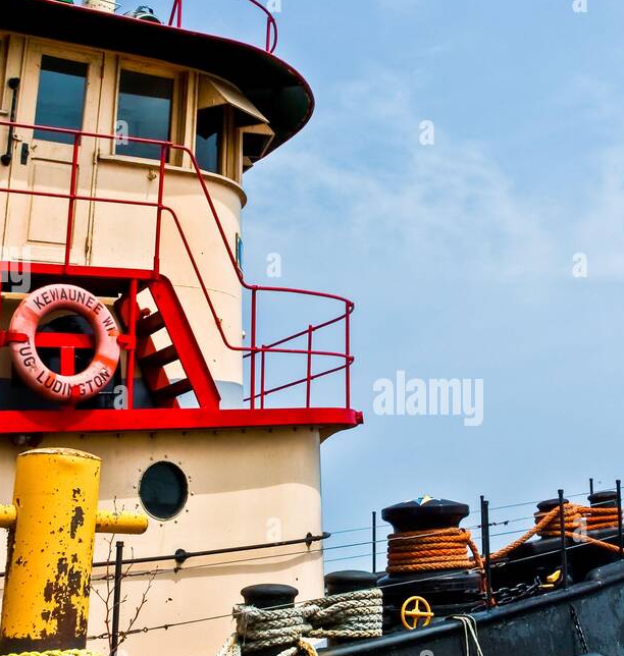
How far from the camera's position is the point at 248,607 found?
17.2ft

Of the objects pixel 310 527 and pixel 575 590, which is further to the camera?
pixel 310 527

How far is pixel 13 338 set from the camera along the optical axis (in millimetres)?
8144

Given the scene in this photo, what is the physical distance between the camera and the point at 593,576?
698 centimetres

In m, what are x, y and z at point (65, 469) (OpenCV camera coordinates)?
(-1.28, 0.75, 5.52)

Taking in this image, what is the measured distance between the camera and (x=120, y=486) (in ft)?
26.9

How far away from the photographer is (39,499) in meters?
5.48

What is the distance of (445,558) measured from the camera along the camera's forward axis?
792 centimetres

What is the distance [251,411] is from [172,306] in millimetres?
1347

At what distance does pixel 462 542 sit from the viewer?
7977 millimetres

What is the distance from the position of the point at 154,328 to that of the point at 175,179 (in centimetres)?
172

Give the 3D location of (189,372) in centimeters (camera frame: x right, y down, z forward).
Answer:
(-106, 40, 915)

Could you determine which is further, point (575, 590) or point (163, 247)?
point (163, 247)

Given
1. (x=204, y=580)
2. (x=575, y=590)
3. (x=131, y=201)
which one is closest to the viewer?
(x=575, y=590)

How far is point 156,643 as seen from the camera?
785 centimetres

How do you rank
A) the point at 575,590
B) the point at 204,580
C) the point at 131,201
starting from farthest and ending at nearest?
1. the point at 131,201
2. the point at 204,580
3. the point at 575,590

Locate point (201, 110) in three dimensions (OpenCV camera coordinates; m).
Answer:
(-1.10, -2.20, 11.06)

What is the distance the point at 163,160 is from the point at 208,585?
4046 mm

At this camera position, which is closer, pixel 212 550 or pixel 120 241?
pixel 212 550

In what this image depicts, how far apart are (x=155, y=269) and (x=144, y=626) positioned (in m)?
3.10

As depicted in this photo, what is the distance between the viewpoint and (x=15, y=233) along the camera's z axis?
32.2 feet

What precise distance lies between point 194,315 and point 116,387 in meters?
1.44

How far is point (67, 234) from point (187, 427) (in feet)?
7.80
